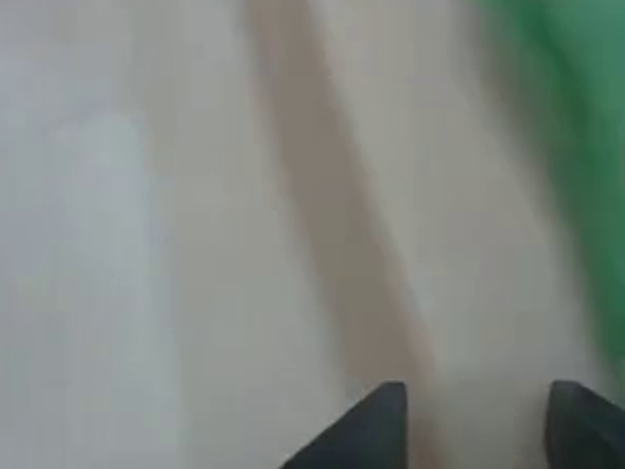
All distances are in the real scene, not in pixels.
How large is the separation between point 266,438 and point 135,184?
60 mm

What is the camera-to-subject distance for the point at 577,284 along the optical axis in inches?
4.37

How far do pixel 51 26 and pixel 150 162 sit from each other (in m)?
0.048

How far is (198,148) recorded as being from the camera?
0.145 meters

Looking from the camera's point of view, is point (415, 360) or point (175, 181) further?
point (175, 181)

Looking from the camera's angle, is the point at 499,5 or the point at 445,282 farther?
the point at 499,5

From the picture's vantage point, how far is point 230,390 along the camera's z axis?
0.399ft

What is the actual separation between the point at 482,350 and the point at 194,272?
0.184 ft

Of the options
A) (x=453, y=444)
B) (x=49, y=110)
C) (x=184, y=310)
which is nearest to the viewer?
(x=453, y=444)

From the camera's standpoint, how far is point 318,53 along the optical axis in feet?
0.479

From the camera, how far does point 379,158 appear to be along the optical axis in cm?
13.2

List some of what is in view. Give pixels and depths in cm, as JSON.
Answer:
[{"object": "green stem", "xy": [594, 158], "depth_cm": 11.9}]

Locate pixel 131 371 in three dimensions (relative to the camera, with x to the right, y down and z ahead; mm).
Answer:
(-32, 25, 129)

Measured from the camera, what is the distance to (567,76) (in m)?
0.127

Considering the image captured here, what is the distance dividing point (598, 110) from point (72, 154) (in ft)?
0.350

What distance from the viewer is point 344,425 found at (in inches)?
3.36

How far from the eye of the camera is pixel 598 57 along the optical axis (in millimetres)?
126

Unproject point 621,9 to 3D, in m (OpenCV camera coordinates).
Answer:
(0.060, -0.044, 0.129)
